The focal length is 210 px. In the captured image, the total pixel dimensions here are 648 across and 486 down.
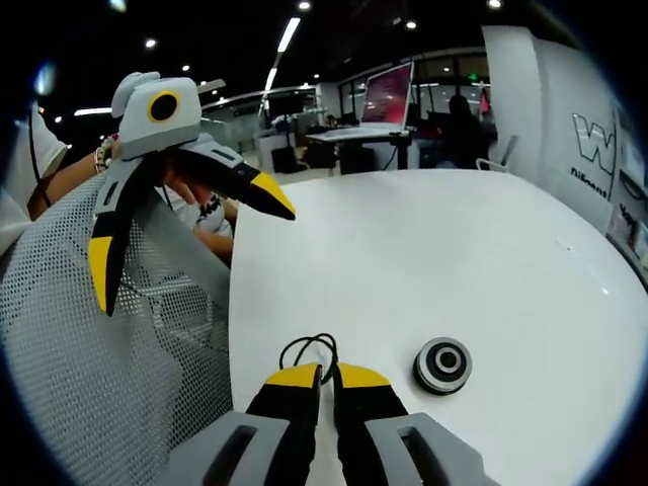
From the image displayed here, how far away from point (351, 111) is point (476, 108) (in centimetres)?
321.5

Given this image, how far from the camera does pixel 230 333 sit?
0.559 ft

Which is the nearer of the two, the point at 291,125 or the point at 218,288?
the point at 218,288

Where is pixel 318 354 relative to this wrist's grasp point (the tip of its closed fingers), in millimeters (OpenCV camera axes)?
(-10, 12, 27)

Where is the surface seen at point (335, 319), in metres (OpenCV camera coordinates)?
(0.008, 0.052, 0.179)

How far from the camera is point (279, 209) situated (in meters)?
0.168

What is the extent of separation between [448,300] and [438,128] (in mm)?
2265

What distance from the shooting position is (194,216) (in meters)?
0.501

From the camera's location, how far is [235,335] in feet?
0.553

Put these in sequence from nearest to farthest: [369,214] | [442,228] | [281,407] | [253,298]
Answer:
[281,407] → [253,298] → [442,228] → [369,214]

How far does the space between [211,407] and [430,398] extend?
17.5cm

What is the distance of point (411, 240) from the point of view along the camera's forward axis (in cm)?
26.8

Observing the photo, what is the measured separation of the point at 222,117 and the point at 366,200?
521.3 centimetres

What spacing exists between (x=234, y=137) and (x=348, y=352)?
5.235 m

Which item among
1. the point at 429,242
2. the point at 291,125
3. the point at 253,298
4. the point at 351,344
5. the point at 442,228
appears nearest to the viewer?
the point at 351,344

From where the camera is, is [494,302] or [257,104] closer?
[494,302]

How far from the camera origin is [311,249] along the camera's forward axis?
0.265 metres

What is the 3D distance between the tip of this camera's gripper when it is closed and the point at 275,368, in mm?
51

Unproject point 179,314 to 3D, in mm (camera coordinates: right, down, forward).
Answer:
(-138, 53, 163)

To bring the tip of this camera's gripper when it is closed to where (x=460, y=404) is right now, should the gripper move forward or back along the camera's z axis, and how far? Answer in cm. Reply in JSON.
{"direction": "back", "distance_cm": 2.2}

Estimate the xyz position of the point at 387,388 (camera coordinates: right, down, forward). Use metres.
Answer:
(0.025, 0.054, 0.076)

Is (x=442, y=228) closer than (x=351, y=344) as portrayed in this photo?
No

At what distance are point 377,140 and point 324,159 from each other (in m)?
2.664

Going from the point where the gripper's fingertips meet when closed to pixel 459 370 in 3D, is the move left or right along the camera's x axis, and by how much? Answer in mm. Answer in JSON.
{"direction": "right", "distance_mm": 85}

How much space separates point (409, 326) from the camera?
0.544ft

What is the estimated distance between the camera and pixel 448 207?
35.8cm

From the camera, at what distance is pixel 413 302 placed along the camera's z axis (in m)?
0.187
